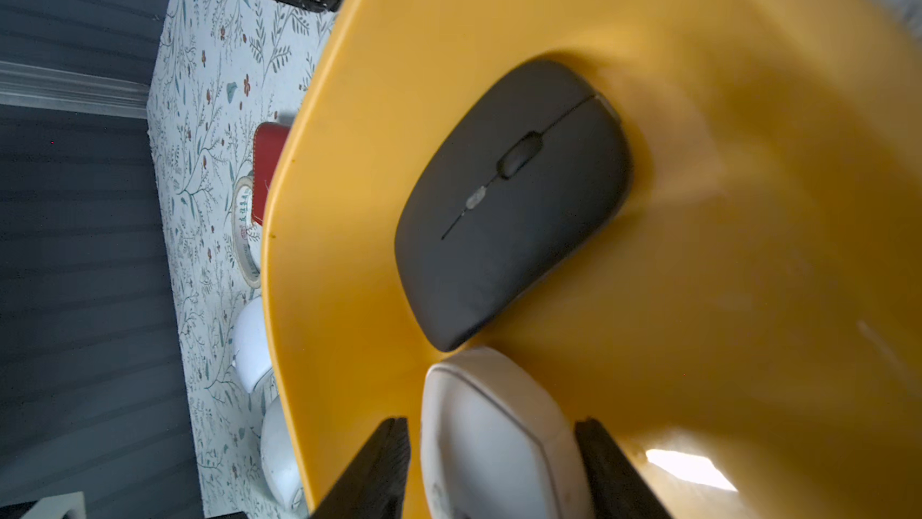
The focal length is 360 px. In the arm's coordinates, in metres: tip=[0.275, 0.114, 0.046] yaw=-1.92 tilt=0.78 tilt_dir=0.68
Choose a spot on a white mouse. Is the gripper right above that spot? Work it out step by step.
White mouse: at (496, 452)
Where the gripper would land: (495, 437)
Error right in the picture ≈ 0.007 m
Error up in the picture ≈ 0.002 m
Picture right, in the arm's axes = (cos(yaw), sin(yaw)) = (cos(-1.92), sin(-1.92)) = (-0.342, -0.940)
Picture up, in the arm's axes = (-sin(yaw), cos(yaw)) = (0.940, -0.342)
Move = error right · picture right + error up · picture up = 0.007 · (-0.342, -0.940) + 0.002 · (0.940, -0.342) = (-0.001, -0.007) m
Goal = tip + move = (0.275, 0.114) + (-0.001, -0.007) = (0.274, 0.107) m
Distance to move = √((-0.001)² + (-0.007)²) = 0.007 m
Lined up (within 0.02 m)? 0.007 < 0.02, so yes
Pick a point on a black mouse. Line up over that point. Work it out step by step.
Black mouse: at (513, 206)
Where the gripper would land: (495, 437)
Error right in the picture ≈ -0.008 m, after correcting for the viewing angle (in raw pixels, the point is right of the landing spot)
Error up in the picture ≈ 0.056 m
Picture right, in the arm's axes = (cos(yaw), sin(yaw)) = (cos(-1.92), sin(-1.92)) = (-0.342, -0.940)
Picture up, in the arm's axes = (-sin(yaw), cos(yaw)) = (0.940, -0.342)
Move = error right · picture right + error up · picture up = -0.008 · (-0.342, -0.940) + 0.056 · (0.940, -0.342) = (0.055, -0.012) m
Goal = tip + move = (0.275, 0.114) + (0.055, -0.012) = (0.330, 0.102) m
Distance to move = √(0.055² + (-0.012)²) = 0.056 m
Lined up before moving (within 0.02 m)? 0.056 ≥ 0.02, so no
